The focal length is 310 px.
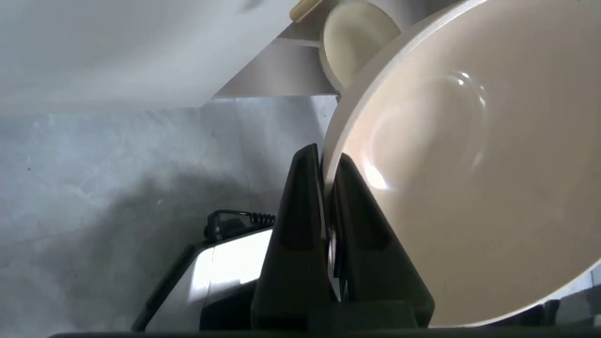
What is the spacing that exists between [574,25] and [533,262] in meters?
0.120

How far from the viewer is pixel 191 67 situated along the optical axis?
1.238 ft

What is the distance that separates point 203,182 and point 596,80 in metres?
0.725

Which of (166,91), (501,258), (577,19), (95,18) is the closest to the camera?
(577,19)

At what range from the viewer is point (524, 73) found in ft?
0.522

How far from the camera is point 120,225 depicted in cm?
66.4

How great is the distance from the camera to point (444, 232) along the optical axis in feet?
0.616

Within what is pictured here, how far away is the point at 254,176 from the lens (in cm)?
83.7

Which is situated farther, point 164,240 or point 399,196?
point 164,240

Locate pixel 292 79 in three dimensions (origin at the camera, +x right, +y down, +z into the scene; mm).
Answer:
(-18, -246, 802)

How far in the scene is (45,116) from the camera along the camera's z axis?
57.7 cm

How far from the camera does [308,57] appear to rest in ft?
2.715

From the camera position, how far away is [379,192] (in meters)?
0.182

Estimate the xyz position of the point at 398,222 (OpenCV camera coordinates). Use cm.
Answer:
(6.0, 3.0, 18.6)

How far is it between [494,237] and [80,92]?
0.508 m

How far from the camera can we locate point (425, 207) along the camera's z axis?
0.191 meters

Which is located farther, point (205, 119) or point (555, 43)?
point (205, 119)

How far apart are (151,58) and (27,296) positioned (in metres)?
0.576

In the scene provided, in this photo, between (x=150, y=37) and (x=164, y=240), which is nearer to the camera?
(x=150, y=37)

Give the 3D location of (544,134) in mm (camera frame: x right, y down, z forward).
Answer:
(137, -22, 169)

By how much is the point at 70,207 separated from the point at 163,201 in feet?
0.578

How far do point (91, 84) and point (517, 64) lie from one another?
45.5 centimetres

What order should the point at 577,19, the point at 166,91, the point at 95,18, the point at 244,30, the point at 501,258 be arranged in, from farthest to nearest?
the point at 166,91 > the point at 244,30 > the point at 95,18 > the point at 501,258 > the point at 577,19
